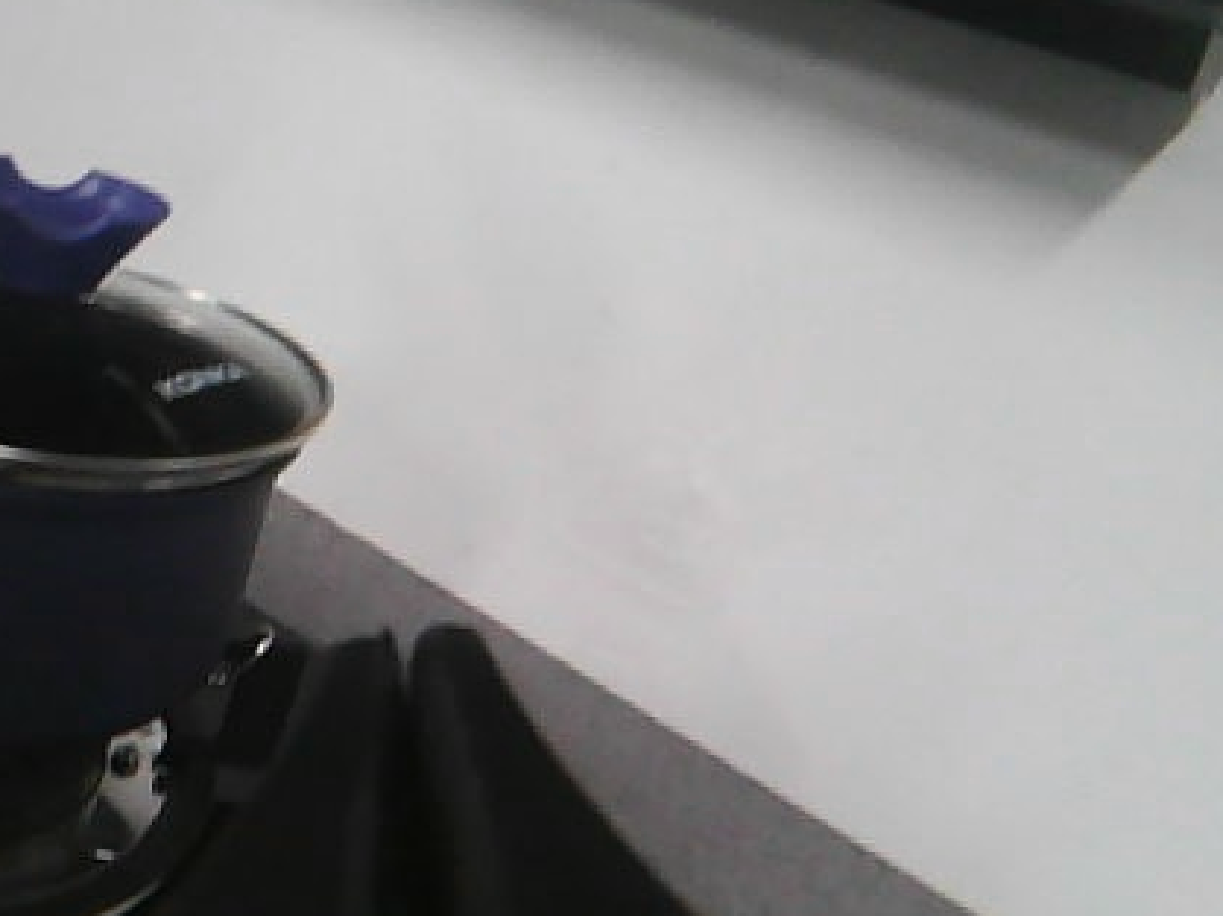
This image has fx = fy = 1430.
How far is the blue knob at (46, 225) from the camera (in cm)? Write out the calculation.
Physical span ≈ 3.1 cm
Opposite edges: (36, 295), (53, 185)
Span in the image = √((53 - 36)² + (295 - 185)²) = 111 px
Depth = focal length × physical span / span in the image = 1430 × 3.1 / 111 = 39.9 cm
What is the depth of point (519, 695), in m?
0.580
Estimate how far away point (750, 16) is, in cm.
54.1
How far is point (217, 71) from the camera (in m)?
0.689
